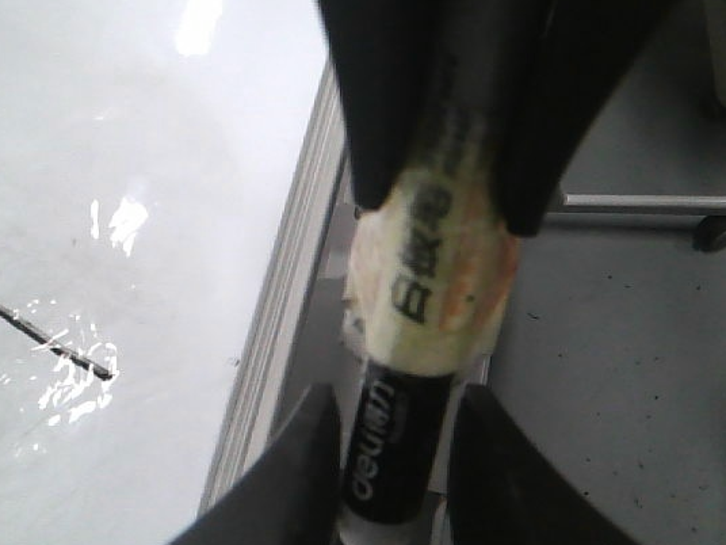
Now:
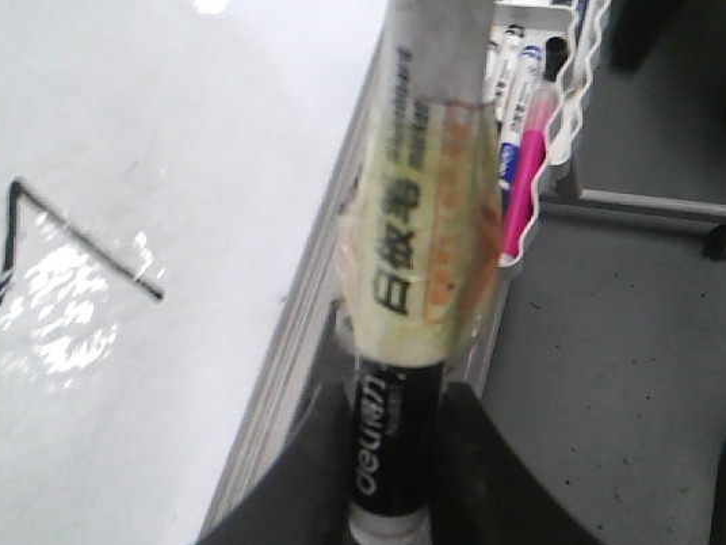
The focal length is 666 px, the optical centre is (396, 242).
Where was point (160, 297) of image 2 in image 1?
[107, 377]
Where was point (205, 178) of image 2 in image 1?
[145, 249]
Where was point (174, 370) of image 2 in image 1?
[129, 449]
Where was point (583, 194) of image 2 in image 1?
[567, 200]
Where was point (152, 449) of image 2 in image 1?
[113, 532]
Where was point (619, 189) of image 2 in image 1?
[604, 190]
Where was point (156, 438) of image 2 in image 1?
[116, 521]
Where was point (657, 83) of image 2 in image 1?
[629, 82]
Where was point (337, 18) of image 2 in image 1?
[269, 72]
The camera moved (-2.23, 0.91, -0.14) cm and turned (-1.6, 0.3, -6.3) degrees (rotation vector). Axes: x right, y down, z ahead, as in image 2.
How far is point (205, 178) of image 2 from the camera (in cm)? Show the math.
Same point in image 1: (145, 249)
Lens distortion: small
Without the rotation = (145, 249) rotated by (1.6, -0.3, 6.3) degrees = (143, 203)
Parallax in x = 143 - 205 = -62 px
Pixels from centre = 143 - 396 = -253 px
Depth = (focal length · move right - pixels from centre · move ahead) / parallax = (666 · (-2.23) - (-253) · (-0.14)) / (-62) = (-1485.18 - 35.42) / (-62) = -1520.6 / (-62) = 24.5 cm
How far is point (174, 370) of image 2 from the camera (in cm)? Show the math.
Same point in image 1: (129, 449)
Lens distortion: small
Without the rotation = (129, 449) rotated by (1.6, -0.3, 6.3) degrees = (107, 399)
Parallax in x = 107 - 174 = -67 px
Pixels from centre = 107 - 396 = -289 px
Depth = (focal length · move right - pixels from centre · move ahead) / parallax = (666 · (-2.23) - (-289) · (-0.14)) / (-67) = (-1485.18 - 40.46) / (-67) = -1525.64 / (-67) = 22.8 cm
